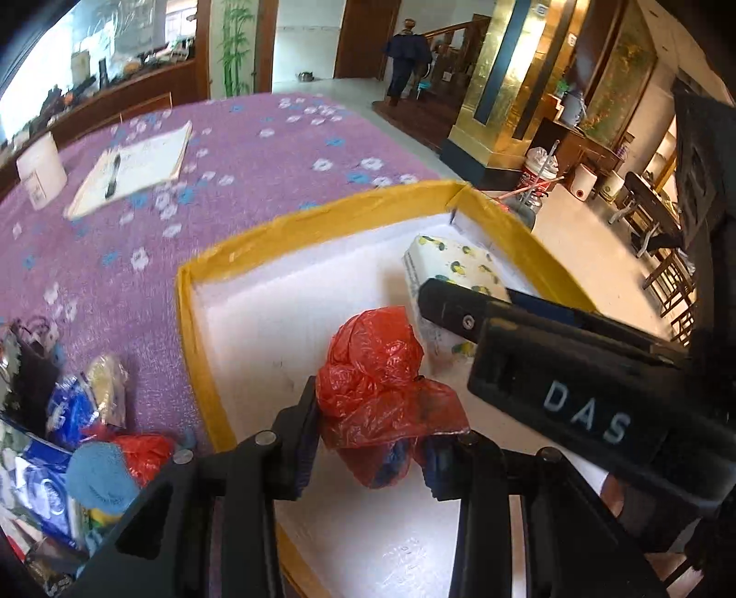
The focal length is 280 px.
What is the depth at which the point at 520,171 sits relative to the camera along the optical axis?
1.82m

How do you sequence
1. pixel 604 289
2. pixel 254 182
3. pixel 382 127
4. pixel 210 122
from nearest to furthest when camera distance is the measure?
pixel 254 182 < pixel 210 122 < pixel 604 289 < pixel 382 127

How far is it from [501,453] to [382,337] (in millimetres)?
58

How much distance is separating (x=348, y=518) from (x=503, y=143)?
215.2cm

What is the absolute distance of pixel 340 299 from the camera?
181 millimetres

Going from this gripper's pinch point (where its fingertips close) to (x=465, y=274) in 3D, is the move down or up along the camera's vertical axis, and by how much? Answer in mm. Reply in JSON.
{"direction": "up", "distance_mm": 53}

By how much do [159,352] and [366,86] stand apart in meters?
4.66

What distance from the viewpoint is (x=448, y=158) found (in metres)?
1.93

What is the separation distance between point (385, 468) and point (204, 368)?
0.283 feet

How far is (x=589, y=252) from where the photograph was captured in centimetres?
182.9

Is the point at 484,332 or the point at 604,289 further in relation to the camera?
the point at 604,289

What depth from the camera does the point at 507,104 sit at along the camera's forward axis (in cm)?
130.7

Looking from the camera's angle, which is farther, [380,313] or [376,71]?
[376,71]

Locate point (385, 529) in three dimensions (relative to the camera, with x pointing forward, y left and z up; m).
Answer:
(0.111, -0.009, -0.110)

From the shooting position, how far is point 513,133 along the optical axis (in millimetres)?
1507

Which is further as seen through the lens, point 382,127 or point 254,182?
point 382,127

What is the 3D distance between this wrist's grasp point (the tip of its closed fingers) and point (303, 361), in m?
0.04

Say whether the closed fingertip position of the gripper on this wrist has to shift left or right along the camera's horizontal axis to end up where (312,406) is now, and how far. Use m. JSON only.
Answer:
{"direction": "left", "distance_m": 0.019}

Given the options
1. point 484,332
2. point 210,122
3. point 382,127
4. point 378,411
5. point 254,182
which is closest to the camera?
point 484,332

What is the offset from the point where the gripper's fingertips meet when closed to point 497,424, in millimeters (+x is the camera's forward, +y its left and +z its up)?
(17, -79, -34)

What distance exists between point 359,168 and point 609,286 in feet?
7.82

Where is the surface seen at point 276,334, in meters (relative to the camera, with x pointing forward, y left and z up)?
(0.163, 0.054, -0.014)

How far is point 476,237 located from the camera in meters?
0.23

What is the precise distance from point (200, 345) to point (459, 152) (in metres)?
2.23

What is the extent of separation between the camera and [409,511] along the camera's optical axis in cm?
11.8

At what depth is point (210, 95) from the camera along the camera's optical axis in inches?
31.01

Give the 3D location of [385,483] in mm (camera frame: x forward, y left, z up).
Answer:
(93, -7, -66)
